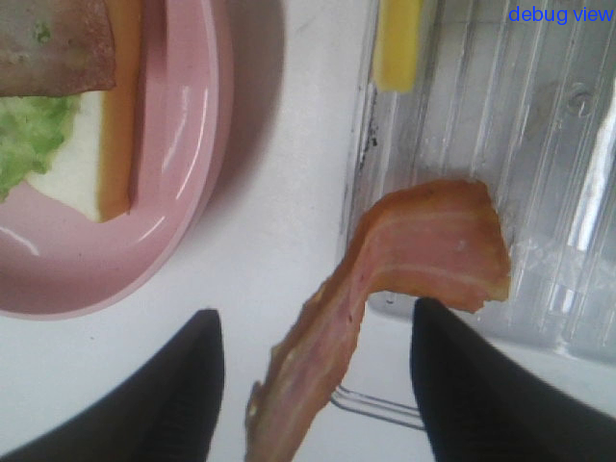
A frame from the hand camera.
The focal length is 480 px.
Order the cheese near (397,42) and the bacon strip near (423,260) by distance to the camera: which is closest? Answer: The cheese
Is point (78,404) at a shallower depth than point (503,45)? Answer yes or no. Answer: No
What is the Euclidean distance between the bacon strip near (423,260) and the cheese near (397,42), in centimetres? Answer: 10.0 cm
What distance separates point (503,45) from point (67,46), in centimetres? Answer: 14.7 cm
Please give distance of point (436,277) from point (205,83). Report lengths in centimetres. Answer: 11.1 cm
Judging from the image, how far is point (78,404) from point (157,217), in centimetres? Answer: 12.7 cm
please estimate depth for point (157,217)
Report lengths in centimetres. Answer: 20.5 cm
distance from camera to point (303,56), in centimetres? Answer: 17.9 cm
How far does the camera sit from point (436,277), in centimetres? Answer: 17.5 cm
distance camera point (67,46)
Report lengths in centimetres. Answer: 16.6 cm
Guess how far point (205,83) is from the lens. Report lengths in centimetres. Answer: 17.9 cm
